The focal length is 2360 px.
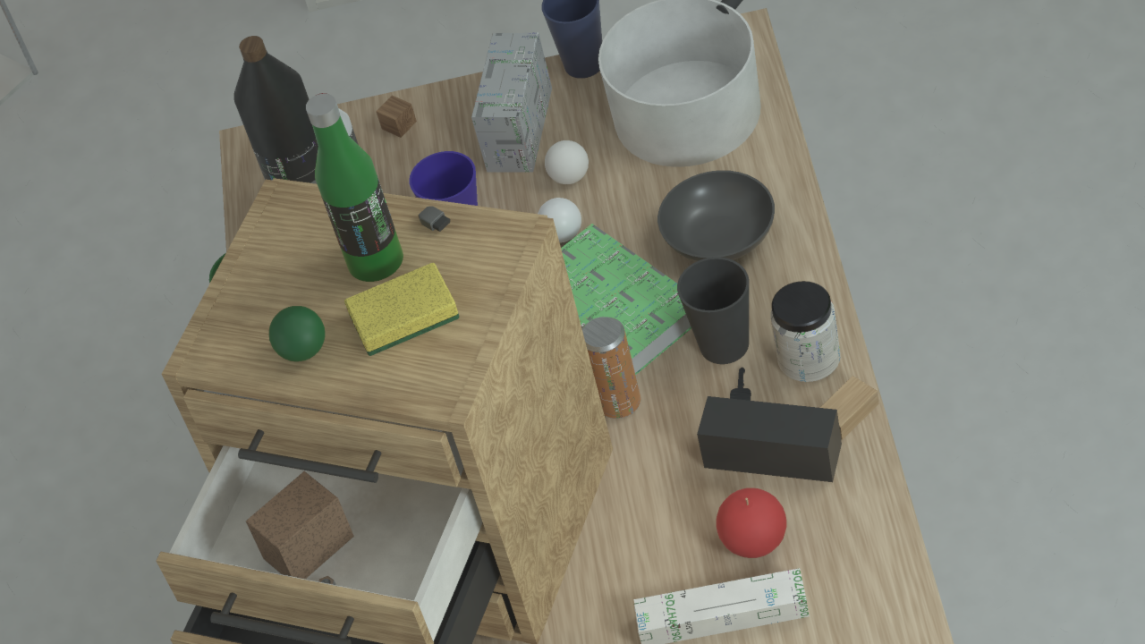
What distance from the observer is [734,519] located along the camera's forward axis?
2597 millimetres

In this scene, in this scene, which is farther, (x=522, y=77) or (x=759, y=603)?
(x=522, y=77)

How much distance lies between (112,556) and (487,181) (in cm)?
103.1

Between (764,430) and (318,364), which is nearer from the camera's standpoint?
(318,364)

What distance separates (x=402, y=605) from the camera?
2.33 m

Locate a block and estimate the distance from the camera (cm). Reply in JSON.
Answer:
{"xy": [852, 403], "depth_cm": 272.2}

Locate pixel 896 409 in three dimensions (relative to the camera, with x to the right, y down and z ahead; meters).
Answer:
(0.499, 0.134, 3.634)

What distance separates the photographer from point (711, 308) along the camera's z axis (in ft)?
9.31

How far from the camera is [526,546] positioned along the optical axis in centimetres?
253.5

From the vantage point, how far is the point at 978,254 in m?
3.81

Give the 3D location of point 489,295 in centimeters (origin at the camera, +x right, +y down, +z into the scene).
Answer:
(-8.5, -2.7, 241.4)

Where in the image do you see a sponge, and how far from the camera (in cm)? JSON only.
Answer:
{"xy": [402, 309], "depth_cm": 238.8}

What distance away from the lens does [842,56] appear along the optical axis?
13.600 feet

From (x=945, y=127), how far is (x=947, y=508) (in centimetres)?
78.5

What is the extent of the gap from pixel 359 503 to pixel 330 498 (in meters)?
0.09

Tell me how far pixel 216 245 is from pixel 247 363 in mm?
1730

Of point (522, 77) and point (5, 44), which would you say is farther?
point (5, 44)

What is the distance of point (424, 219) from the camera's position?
2.48 meters

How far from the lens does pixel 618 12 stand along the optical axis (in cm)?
431.7
